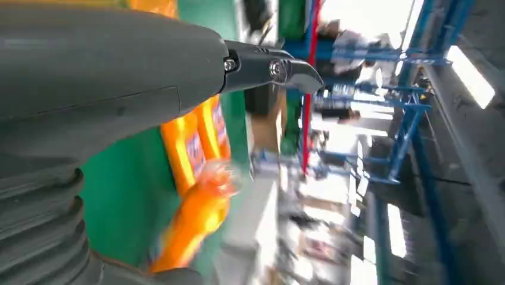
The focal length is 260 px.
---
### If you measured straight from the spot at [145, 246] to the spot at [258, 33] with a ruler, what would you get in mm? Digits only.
741

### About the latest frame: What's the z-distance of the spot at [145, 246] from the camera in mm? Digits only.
515

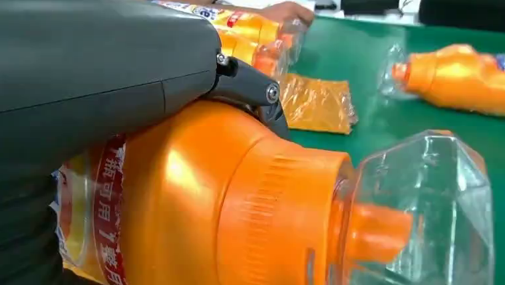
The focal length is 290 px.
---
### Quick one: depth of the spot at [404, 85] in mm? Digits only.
350

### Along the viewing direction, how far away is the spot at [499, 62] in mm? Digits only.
312

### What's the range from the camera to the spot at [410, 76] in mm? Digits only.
339

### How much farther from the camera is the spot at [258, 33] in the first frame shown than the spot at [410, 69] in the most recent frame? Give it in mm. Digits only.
550

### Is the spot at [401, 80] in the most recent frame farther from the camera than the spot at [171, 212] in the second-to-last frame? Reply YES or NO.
NO

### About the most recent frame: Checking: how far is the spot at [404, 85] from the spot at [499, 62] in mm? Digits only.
94

